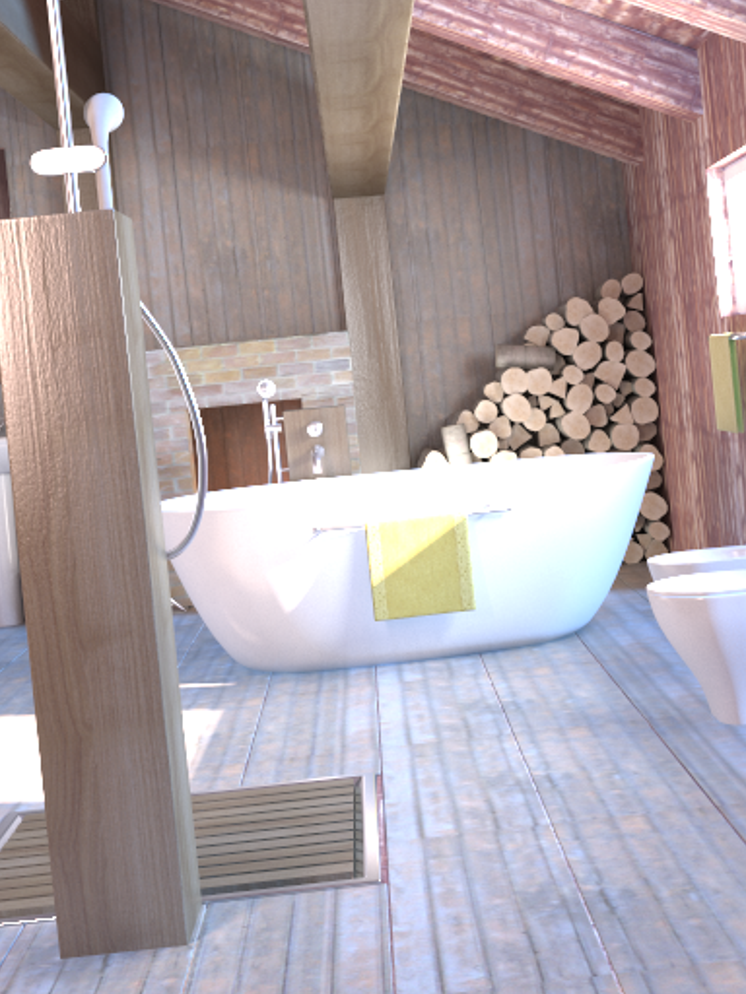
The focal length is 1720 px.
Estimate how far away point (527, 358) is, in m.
8.504
